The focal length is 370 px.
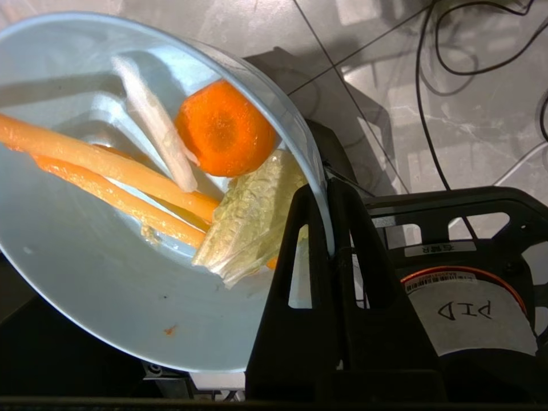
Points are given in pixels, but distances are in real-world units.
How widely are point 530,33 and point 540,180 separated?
285mm

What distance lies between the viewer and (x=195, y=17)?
2.076 feet

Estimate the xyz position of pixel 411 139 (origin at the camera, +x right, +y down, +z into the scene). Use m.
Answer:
(0.264, -0.125, 0.683)

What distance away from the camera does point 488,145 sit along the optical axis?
0.66 metres

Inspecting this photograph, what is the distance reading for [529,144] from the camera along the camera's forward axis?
2.122 feet

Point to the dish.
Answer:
(99,273)

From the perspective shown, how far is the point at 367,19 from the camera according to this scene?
582mm

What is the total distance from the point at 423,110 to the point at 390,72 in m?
0.09

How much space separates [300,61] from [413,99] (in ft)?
0.70

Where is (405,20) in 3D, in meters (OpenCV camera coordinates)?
(0.211, -0.296, 0.572)

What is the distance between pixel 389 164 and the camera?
2.364 feet

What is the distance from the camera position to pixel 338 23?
23.41 inches

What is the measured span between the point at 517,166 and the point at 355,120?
327 millimetres

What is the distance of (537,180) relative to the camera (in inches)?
26.91

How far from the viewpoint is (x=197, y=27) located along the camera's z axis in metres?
0.64

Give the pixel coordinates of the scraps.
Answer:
(157, 170)
